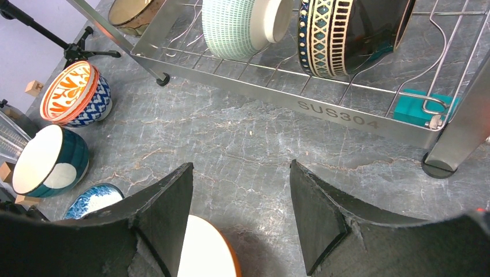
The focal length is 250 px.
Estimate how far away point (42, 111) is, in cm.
41.0
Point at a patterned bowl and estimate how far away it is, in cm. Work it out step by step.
Location: (51, 165)
Opposite edges: (36, 196), (69, 130)
Span in the image = sqrt((69 - 36)^2 + (196 - 130)^2) = 74 px
True span: about 10.3 cm
Depth = focal length * true span / span in the image = 250 * 10.3 / 74 = 34.8 cm
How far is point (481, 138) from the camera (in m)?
0.141
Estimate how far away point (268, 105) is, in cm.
30.3
